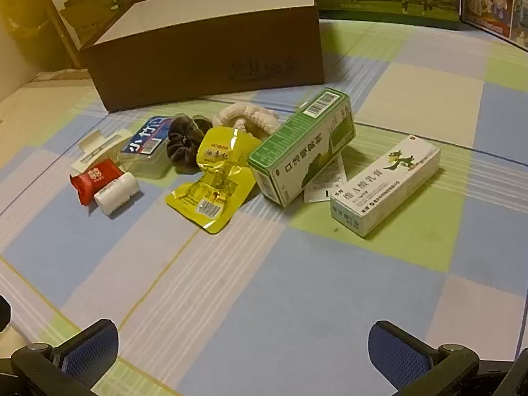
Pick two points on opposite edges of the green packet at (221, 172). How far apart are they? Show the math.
Actual size ≈ 10.5 cm
Edges: (192, 221), (246, 133)
Size in the image = √((246 − 192)² + (221 − 133)²) = 103 px
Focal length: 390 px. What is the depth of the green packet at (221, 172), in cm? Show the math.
Distance = focal length × actual size / size in the image = 390 × 10.5 / 103 = 39.8 cm
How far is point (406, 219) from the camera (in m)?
0.324
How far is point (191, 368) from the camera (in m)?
0.273
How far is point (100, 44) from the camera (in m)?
0.472
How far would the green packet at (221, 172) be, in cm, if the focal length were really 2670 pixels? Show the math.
Distance = focal length × actual size / size in the image = 2670 × 10.5 / 103 = 272.2 cm
